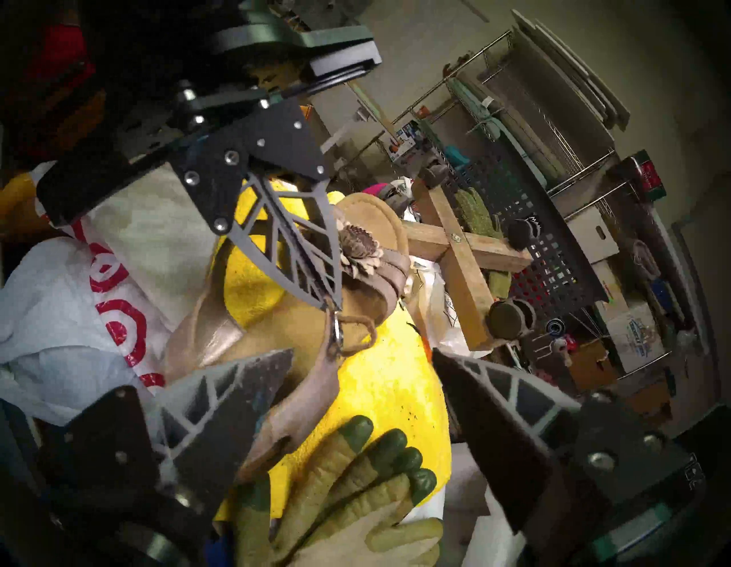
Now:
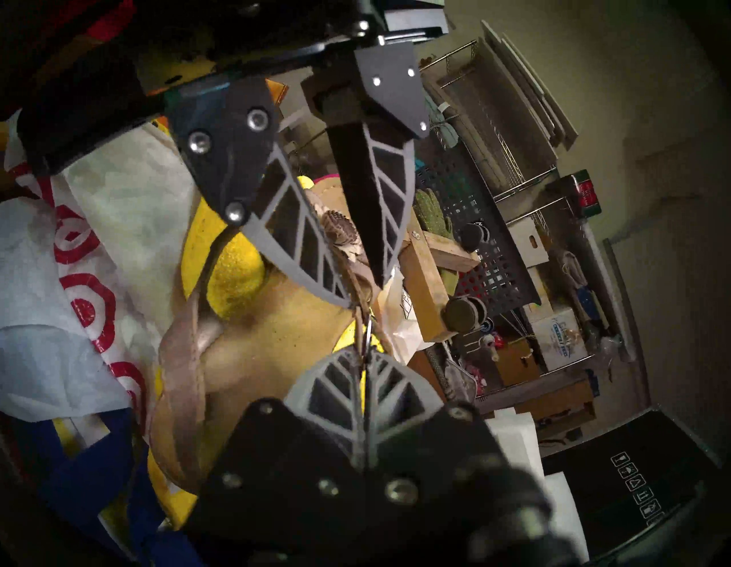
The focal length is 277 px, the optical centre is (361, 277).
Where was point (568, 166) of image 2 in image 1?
[626, 147]
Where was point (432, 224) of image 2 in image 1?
[476, 224]
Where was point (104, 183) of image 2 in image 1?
[130, 221]
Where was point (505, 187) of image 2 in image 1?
[564, 176]
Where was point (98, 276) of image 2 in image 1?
[130, 301]
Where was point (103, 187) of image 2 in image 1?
[130, 224]
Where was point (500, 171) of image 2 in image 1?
[556, 160]
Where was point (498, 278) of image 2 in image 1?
[560, 276]
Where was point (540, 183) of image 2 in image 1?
[600, 169]
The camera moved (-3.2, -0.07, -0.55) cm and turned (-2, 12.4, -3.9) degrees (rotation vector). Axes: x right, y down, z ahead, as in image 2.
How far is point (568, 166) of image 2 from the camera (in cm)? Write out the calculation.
Match in image 1: (626, 147)
Lens distortion: too large to triangulate
Estimated depth ≈ 203.3 cm
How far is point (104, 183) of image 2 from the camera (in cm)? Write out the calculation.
Match in image 1: (130, 221)
Lens distortion: too large to triangulate
Estimated depth ≈ 12.4 cm
